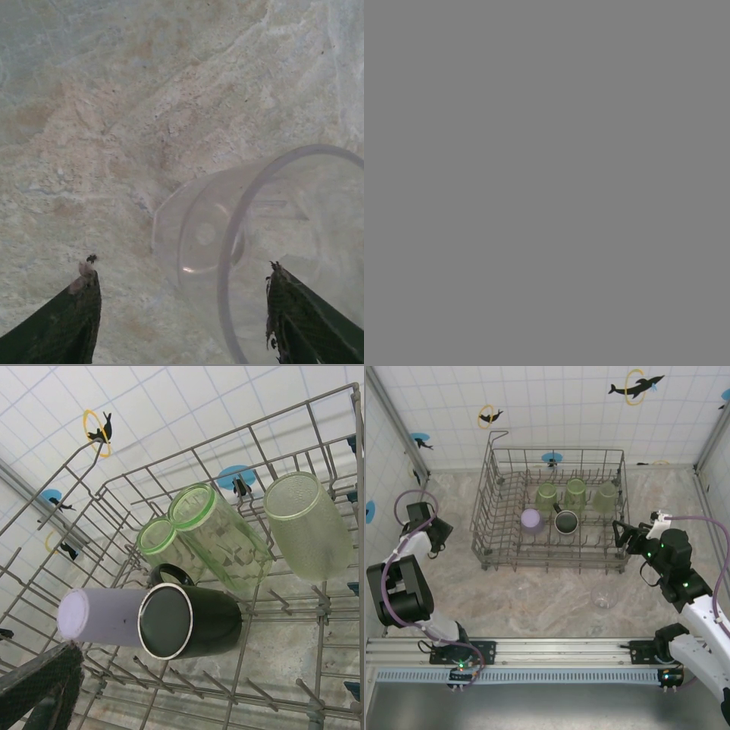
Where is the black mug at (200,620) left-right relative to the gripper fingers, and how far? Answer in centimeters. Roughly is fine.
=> left: 2
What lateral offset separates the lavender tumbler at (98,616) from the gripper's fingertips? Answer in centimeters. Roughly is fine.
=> left: 14
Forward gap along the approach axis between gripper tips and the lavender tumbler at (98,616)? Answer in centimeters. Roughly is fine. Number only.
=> 20
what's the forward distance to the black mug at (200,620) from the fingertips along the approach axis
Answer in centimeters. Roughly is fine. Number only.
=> 17
